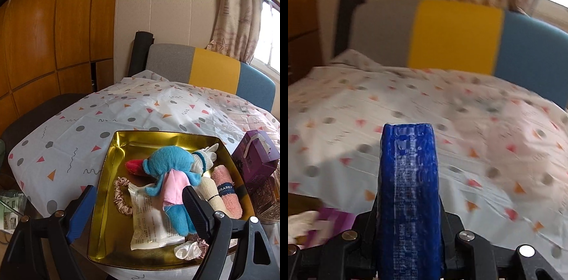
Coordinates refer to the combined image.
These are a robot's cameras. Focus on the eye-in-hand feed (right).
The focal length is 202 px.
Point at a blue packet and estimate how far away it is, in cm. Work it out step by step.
Position in the image: (409, 163)
Opposite edges: (377, 208), (440, 206)
Size in pixels = √((440 - 377)² + (208 - 206)²) = 63 px
True size ≈ 2.6 cm
Depth = focal length × true size / size in pixels = 202 × 2.6 / 63 = 8.3 cm
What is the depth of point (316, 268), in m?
0.065
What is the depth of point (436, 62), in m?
0.839
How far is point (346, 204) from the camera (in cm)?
37.5
